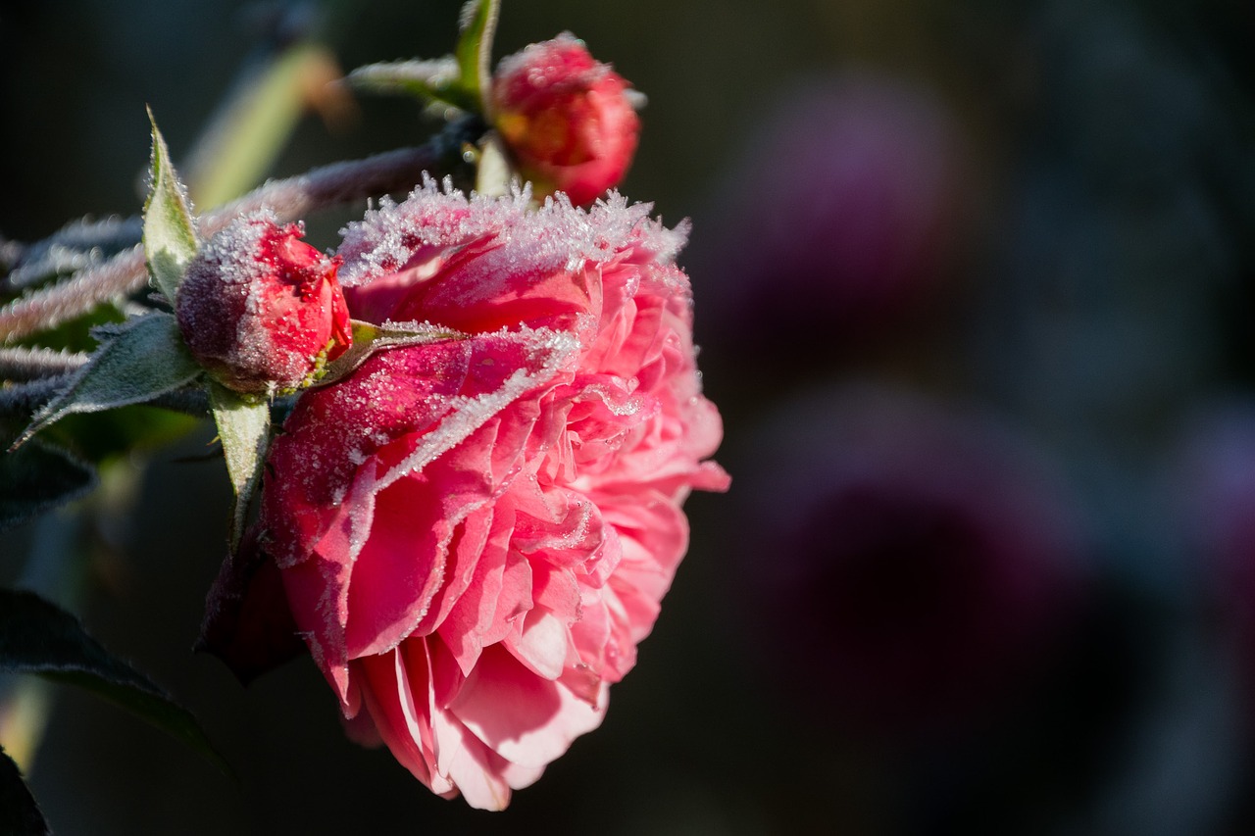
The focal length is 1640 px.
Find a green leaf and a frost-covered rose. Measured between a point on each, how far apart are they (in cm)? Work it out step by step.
Green leaf: pixel (167, 222), depth ≈ 18.6 cm
Frost-covered rose: pixel (492, 479), depth ≈ 18.2 cm
Difference across the image ≈ 4.7 cm
Depth difference = 18.6 − 18.2 = 0.4 cm
Straight-line distance = √(difference across the image² + depth difference²) = √(4.7² + 0.4²) = 4.7 cm
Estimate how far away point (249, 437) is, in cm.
18.2
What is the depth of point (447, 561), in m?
0.19
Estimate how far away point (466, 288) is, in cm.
19.1
